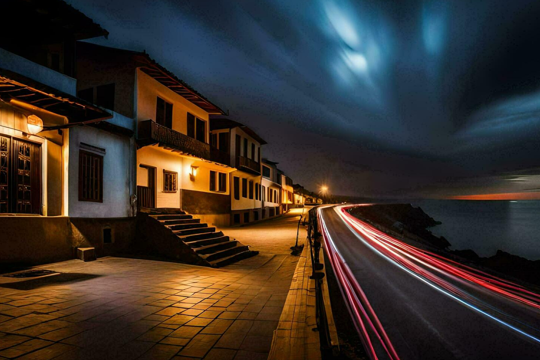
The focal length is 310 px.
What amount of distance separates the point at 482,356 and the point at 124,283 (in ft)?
22.3

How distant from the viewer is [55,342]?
3.75m

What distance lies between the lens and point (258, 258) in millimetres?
10965

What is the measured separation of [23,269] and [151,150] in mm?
8133

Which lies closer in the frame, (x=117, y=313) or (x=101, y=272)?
(x=117, y=313)

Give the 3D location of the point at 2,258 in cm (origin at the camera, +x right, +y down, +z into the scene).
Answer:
(-666, 196, 771)

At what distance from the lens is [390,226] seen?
46.4 meters

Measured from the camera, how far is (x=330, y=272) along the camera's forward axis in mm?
10090

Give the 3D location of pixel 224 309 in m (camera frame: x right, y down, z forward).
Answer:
(-0.76, 2.19, 5.20)

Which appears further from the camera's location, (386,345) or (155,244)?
(155,244)

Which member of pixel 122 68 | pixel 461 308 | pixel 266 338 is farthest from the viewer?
pixel 122 68

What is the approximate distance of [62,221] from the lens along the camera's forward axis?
9.36 m

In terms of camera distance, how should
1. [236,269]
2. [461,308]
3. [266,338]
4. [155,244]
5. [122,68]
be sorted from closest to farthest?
[266,338], [461,308], [236,269], [155,244], [122,68]

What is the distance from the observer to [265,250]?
12761 mm

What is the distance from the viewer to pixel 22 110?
28.3 ft

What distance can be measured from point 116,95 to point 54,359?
13.0 m

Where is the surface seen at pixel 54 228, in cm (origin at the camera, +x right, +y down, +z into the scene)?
(-628, 142, 902)

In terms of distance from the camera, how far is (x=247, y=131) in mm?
29372

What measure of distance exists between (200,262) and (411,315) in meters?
5.89

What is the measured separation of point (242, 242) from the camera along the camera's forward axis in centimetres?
1505

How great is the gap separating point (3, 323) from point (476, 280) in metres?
13.4

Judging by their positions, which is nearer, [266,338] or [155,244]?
[266,338]

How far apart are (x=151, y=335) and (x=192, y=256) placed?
18.5ft
